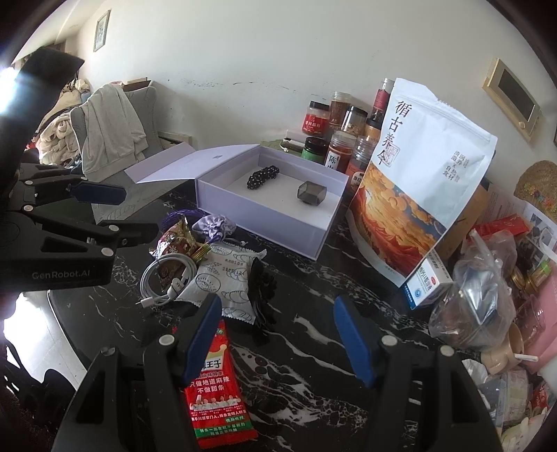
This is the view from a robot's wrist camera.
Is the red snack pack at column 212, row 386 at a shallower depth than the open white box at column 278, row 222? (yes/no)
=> Yes.
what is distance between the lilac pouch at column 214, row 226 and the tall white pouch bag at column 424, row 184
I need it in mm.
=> 286mm.
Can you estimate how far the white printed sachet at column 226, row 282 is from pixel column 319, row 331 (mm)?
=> 126mm.
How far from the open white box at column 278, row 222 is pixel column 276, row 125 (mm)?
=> 540mm.
